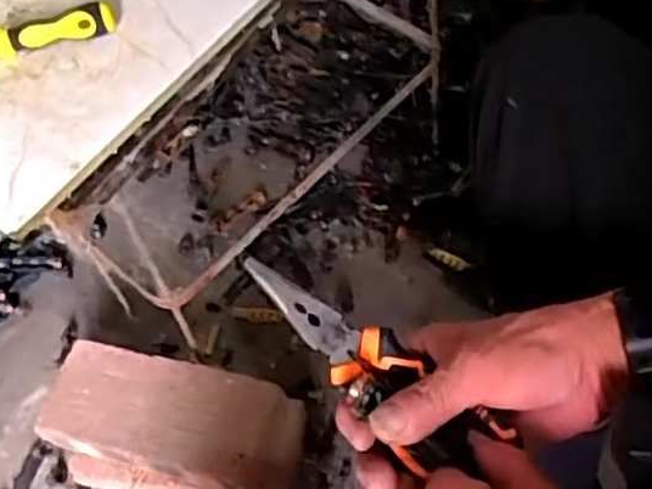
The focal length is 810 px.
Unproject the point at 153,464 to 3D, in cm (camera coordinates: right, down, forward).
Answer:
(-15.3, 19.5, 73.2)

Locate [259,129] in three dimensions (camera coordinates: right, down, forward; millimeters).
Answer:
(-83, -144, 1015)

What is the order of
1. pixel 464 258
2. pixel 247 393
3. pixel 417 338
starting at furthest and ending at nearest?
pixel 464 258 > pixel 247 393 > pixel 417 338

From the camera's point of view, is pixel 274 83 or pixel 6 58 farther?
pixel 274 83

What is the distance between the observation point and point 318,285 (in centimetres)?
90.5

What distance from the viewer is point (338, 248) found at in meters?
0.92

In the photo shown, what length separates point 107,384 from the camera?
30.49 inches

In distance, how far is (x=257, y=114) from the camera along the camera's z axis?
3.351 feet

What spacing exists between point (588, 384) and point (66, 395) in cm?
55.5

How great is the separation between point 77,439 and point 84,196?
354 millimetres

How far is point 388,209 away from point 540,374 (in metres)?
0.57

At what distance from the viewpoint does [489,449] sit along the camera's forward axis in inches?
14.53

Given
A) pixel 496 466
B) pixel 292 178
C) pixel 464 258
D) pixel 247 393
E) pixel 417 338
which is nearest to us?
pixel 496 466

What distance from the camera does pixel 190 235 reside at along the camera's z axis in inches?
37.19

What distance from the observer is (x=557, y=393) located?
0.37 m

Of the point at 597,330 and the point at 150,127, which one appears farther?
the point at 150,127

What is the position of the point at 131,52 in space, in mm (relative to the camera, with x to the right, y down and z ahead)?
(-124, -122, 521)

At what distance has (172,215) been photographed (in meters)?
0.99

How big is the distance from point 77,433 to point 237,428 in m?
0.15

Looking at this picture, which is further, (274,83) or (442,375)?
(274,83)

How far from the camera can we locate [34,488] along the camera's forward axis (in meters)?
0.81

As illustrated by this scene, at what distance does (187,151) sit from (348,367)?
664 mm

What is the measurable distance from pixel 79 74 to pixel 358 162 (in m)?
0.49
